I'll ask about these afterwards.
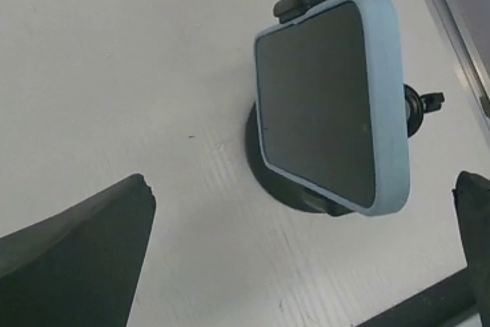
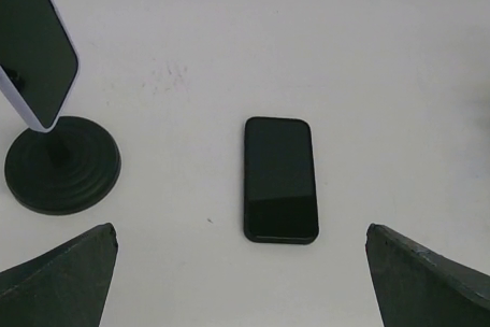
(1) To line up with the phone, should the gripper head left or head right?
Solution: left
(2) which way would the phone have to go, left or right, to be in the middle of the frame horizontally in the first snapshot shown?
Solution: left
